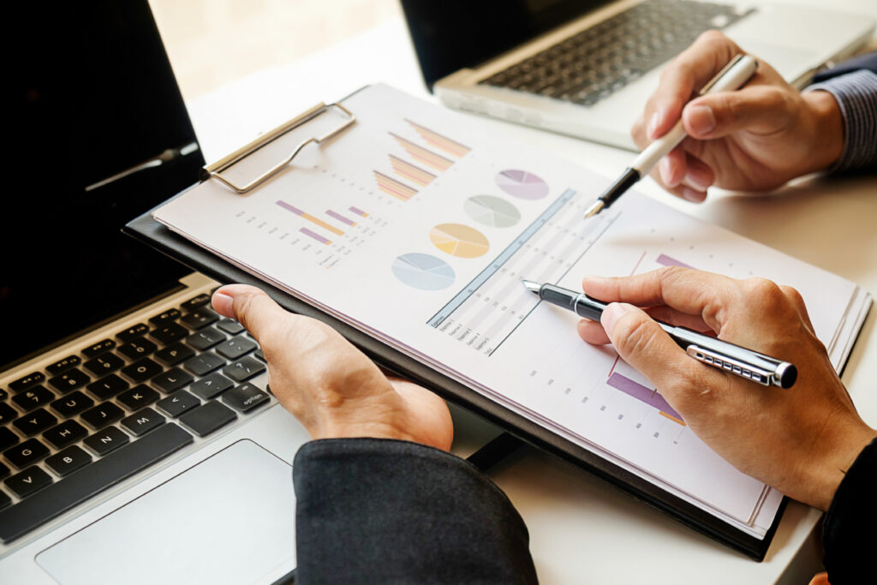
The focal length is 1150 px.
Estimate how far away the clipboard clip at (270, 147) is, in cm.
60.3
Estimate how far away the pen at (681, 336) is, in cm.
49.4
